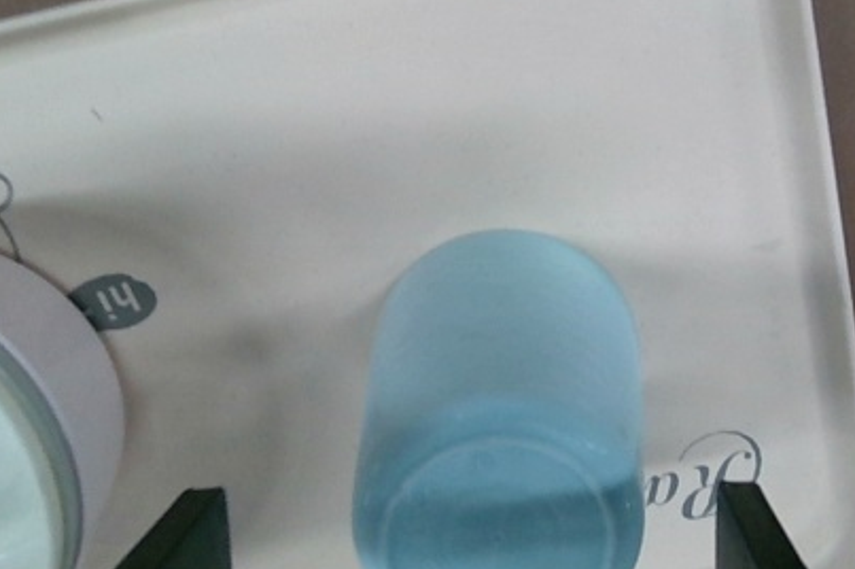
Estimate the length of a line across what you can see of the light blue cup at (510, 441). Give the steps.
Physical span: about 5.4 cm
Edge pixels: (361, 441), (639, 441)
Span in pixels = 639 - 361 = 278 px
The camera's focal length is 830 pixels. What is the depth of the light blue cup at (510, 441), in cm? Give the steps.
Depth = focal length * physical span / span in pixels = 830 * 5.4 / 278 = 16.1 cm
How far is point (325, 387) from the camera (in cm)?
23.4
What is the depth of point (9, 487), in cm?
22.0
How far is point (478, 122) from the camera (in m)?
0.219
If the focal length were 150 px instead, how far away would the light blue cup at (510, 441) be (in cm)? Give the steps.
Depth = focal length * physical span / span in pixels = 150 * 5.4 / 278 = 2.9 cm
